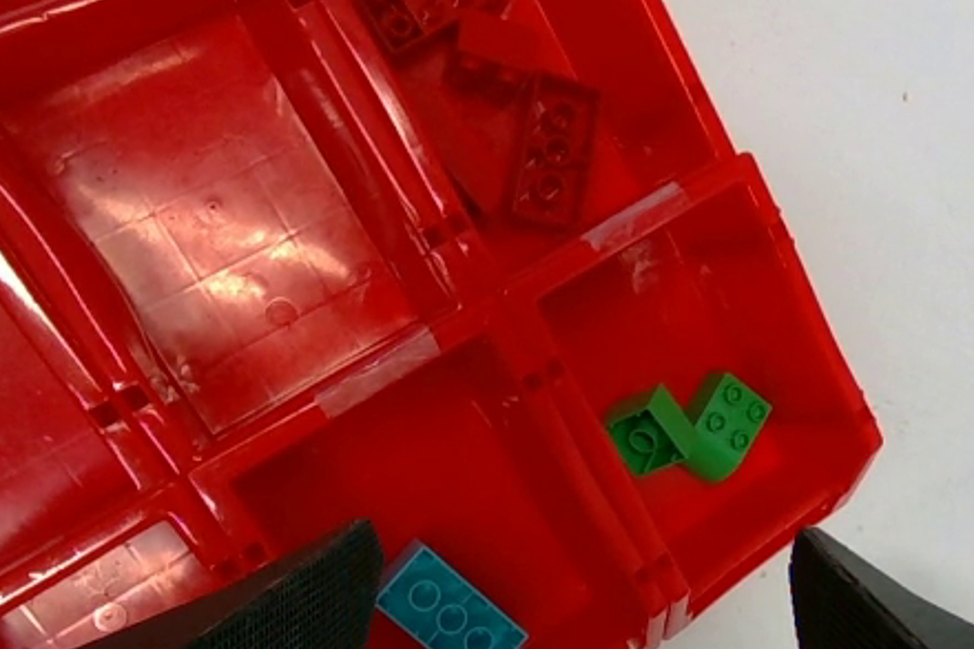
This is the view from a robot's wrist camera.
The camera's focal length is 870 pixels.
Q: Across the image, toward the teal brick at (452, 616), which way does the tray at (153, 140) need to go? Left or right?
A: Right.
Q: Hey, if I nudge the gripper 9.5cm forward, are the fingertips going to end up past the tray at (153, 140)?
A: No.
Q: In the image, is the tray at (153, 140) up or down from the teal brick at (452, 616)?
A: Up.
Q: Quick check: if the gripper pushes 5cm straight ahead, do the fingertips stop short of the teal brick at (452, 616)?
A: Yes.
